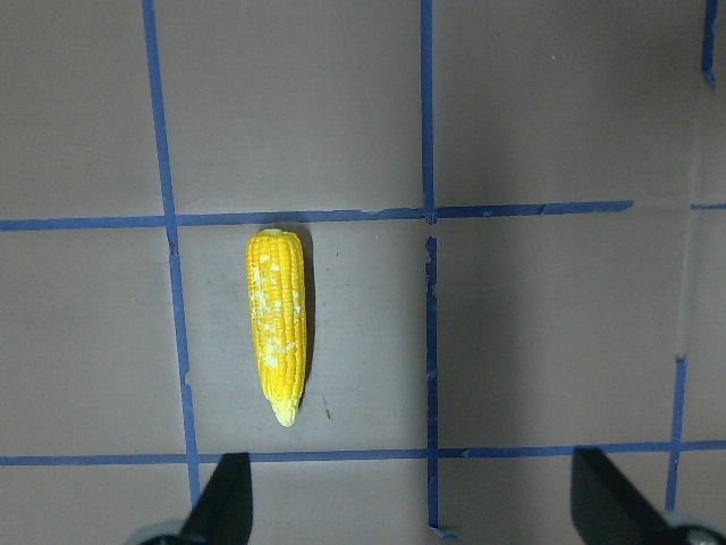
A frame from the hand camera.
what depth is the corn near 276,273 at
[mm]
about 437 mm

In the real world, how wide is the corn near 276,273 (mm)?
about 46 mm

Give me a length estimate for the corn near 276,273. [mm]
about 179 mm

